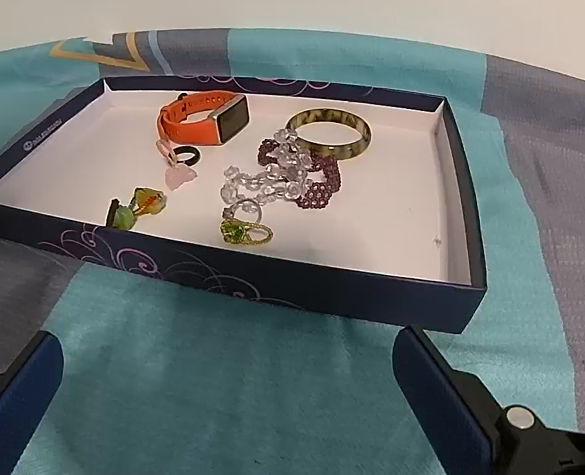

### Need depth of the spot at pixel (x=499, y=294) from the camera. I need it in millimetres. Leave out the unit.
186

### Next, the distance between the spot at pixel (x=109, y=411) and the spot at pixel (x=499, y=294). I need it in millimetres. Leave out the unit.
187

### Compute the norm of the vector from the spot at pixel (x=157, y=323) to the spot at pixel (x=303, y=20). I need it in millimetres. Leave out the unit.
319

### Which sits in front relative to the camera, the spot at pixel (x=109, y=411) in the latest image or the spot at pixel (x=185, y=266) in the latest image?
spot at pixel (x=109, y=411) in the latest image

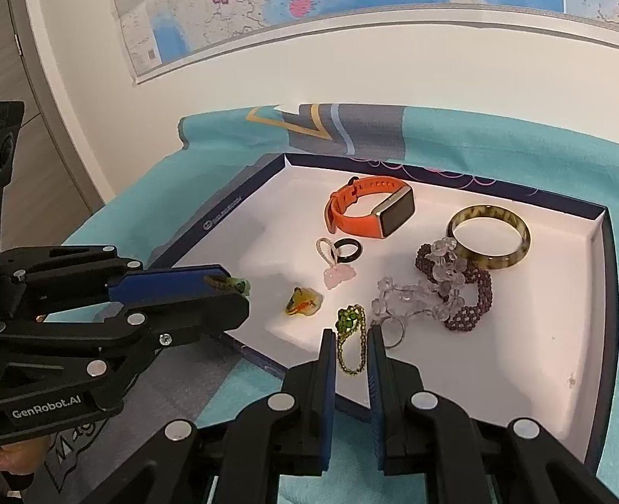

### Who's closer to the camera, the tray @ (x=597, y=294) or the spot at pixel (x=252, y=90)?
tray @ (x=597, y=294)

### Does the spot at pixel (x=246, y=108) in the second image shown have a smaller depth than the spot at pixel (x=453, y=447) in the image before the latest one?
no

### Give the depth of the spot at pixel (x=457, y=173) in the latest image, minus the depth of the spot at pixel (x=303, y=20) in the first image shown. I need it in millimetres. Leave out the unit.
-129

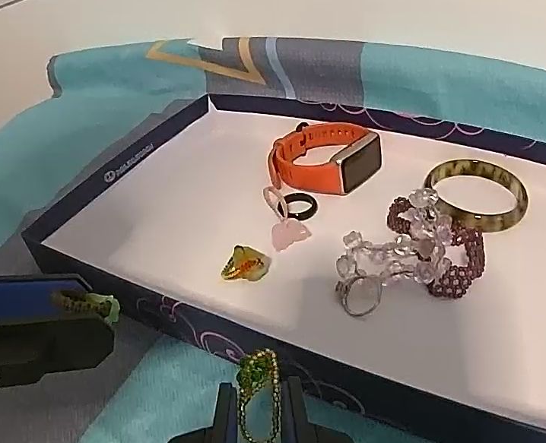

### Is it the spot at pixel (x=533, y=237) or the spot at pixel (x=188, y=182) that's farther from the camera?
spot at pixel (x=188, y=182)

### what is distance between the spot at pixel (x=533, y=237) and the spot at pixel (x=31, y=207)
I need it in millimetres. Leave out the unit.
338

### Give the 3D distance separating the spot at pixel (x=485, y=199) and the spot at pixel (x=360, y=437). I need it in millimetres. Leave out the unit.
162

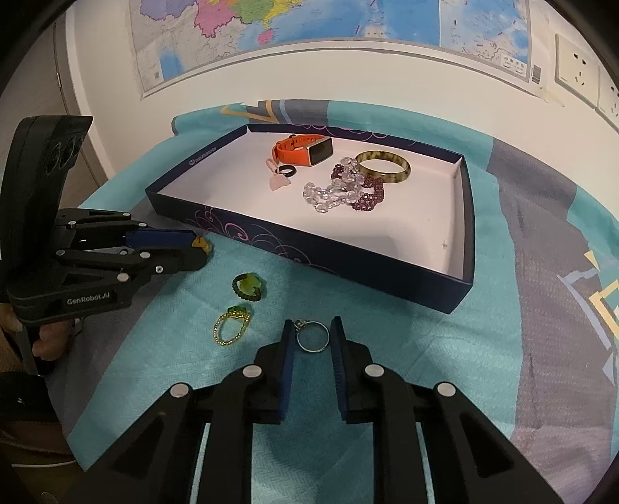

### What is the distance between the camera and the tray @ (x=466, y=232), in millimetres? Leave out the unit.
138

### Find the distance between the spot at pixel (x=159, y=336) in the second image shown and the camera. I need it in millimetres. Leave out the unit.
113

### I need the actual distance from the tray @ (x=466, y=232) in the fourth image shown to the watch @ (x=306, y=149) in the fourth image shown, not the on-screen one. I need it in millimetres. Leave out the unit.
175

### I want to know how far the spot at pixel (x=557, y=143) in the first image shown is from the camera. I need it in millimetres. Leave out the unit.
288

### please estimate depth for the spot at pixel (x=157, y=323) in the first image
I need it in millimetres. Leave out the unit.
175

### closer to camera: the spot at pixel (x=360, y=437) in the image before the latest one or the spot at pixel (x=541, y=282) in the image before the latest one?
spot at pixel (x=360, y=437) in the image before the latest one

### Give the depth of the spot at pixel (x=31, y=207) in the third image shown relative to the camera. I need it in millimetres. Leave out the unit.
322

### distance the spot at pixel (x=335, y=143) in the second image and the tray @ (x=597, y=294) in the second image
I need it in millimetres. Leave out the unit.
328

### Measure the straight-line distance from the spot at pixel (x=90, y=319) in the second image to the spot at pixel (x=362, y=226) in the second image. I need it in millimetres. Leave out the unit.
264

